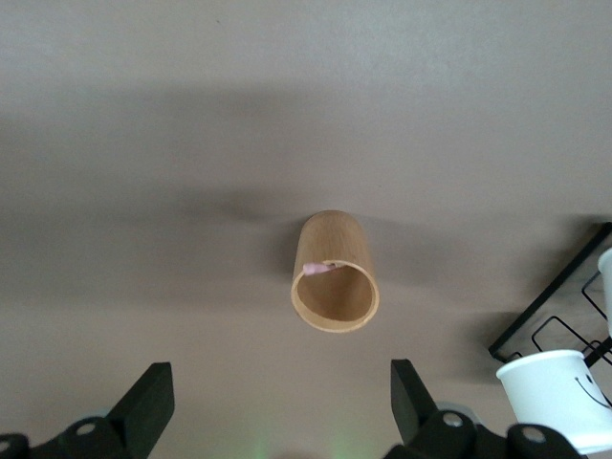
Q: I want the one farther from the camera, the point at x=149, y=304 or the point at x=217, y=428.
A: the point at x=217, y=428
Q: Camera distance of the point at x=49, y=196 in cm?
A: ~44.1 cm
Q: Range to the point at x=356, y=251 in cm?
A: ~35.4 cm
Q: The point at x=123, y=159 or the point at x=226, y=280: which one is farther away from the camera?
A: the point at x=226, y=280
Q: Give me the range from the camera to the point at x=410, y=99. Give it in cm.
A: ~37.9 cm
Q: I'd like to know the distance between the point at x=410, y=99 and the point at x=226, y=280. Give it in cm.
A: ~30.8 cm
